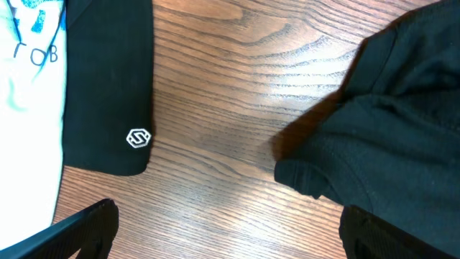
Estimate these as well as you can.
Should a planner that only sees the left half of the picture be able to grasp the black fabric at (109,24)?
yes

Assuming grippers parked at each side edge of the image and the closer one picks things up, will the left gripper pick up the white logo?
yes

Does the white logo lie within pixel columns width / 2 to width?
no

